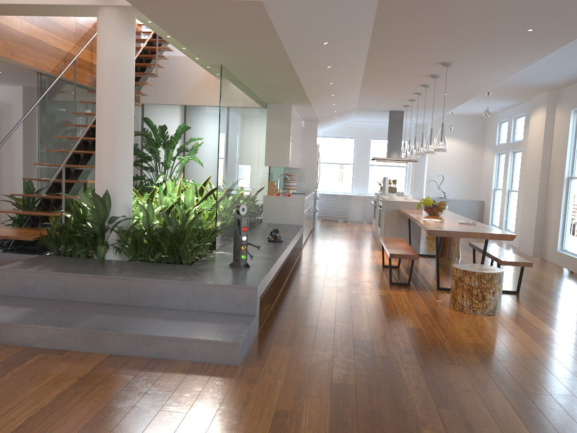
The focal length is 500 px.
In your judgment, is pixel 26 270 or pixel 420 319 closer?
pixel 26 270

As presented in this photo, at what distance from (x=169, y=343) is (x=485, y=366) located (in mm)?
2104

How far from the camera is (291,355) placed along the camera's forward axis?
3.39 m

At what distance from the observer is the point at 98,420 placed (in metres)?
2.42

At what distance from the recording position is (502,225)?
10.3 metres

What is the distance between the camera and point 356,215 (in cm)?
1297

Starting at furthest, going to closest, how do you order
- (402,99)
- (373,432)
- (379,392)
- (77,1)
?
(402,99) → (77,1) → (379,392) → (373,432)

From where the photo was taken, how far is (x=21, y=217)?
17.7 feet

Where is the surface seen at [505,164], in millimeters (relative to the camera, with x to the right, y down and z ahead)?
(4489, -1080, 10353)

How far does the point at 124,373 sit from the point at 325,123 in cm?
881

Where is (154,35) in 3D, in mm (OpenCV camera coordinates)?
(-2172, -2927, 8074)

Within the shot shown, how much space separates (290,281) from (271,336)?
1910 mm

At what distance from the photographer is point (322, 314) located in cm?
438

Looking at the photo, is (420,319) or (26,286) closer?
(26,286)

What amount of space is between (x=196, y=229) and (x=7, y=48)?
9.20 ft

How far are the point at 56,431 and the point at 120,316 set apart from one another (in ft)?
4.23

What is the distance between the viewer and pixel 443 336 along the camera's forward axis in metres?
3.93

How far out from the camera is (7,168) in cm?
797

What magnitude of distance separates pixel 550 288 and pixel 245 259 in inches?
150

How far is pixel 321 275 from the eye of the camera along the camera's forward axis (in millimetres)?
6019

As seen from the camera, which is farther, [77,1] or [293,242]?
[293,242]

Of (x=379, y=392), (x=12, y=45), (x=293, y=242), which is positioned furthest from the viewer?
(x=293, y=242)

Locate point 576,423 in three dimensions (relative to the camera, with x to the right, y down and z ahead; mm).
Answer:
(1511, 1086, 2620)
